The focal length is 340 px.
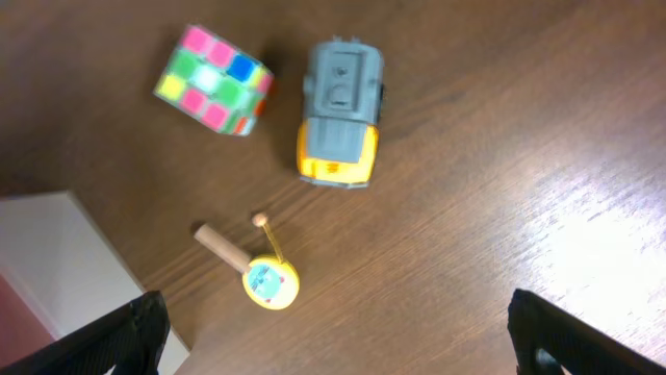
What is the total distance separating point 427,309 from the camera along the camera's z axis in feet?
0.984

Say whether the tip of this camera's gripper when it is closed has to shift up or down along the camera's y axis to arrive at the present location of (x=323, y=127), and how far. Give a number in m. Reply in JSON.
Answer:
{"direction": "up", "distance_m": 0.073}

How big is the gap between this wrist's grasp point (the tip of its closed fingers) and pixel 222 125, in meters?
0.181

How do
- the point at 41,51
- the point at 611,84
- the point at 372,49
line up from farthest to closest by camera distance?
1. the point at 41,51
2. the point at 611,84
3. the point at 372,49

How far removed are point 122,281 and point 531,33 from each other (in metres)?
0.410

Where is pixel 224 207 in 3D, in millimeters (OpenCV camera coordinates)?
(-95, 19, 303)

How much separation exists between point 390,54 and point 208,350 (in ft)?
1.031

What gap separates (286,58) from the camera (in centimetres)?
28.8

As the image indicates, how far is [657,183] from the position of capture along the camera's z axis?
27.9 centimetres

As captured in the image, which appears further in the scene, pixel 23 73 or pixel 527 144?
pixel 23 73

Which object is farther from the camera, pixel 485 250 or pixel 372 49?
pixel 485 250

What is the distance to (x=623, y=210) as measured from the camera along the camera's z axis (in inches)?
11.13

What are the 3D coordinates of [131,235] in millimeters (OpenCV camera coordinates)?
(-184, 46, 311)

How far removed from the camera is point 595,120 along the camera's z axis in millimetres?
278

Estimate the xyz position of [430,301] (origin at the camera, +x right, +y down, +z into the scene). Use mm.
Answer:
(89, 102, 299)

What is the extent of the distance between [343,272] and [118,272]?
204 mm

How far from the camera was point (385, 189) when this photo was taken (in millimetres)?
293

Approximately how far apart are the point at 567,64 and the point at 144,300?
1.097ft

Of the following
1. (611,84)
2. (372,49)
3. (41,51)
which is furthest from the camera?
(41,51)

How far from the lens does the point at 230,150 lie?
298 millimetres

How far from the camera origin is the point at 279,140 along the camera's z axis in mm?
295

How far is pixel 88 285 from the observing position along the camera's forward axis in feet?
0.875

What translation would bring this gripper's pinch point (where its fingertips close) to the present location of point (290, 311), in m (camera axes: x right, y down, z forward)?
(-0.036, 0.080, 0.213)

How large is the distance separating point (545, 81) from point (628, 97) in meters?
0.067

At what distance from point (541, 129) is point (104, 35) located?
388 millimetres

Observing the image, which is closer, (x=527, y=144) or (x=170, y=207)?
(x=527, y=144)

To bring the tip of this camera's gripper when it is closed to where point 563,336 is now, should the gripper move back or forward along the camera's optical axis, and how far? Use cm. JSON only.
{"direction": "back", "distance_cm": 2.6}
